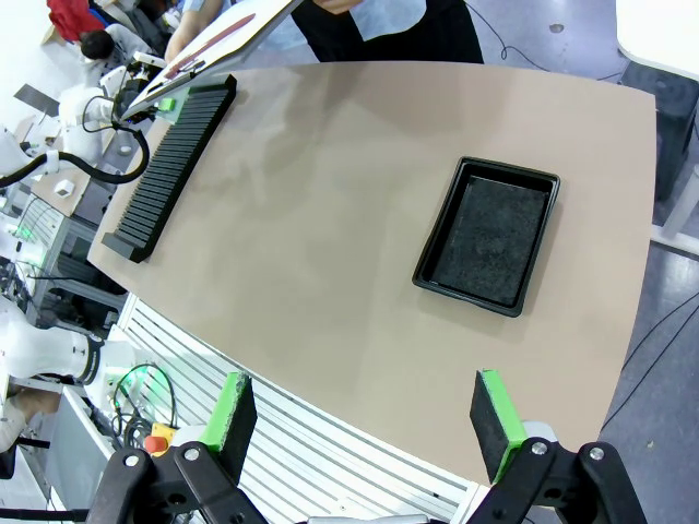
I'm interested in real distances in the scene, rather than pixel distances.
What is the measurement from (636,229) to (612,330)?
0.13 m

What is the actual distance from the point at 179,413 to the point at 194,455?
2.783 feet

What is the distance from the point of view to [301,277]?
0.59 m

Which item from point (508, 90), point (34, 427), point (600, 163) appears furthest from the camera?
point (34, 427)

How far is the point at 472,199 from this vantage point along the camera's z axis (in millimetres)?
500

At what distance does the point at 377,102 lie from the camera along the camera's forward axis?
0.64 meters

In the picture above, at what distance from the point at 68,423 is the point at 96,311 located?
1.55 meters

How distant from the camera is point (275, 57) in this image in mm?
2266

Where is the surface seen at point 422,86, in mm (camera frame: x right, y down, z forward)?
(121, -310, 613)

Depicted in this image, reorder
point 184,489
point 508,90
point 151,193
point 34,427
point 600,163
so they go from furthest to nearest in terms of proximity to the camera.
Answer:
point 34,427
point 151,193
point 508,90
point 600,163
point 184,489

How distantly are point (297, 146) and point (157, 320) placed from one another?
591 mm

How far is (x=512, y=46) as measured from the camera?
1.65 meters

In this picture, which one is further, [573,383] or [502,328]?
[502,328]

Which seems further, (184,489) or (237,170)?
(237,170)

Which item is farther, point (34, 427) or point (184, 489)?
point (34, 427)

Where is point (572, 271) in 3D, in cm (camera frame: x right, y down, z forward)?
(26.9, 0.3, 42.4)

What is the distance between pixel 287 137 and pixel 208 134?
0.792 feet

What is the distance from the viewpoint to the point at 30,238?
166.5cm

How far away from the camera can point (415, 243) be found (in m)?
0.53

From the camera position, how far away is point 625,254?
0.40m

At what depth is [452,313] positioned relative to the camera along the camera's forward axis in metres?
0.47

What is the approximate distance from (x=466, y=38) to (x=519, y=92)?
0.30m

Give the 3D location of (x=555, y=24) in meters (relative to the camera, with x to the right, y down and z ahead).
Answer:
(1.075, -1.285, 1.581)
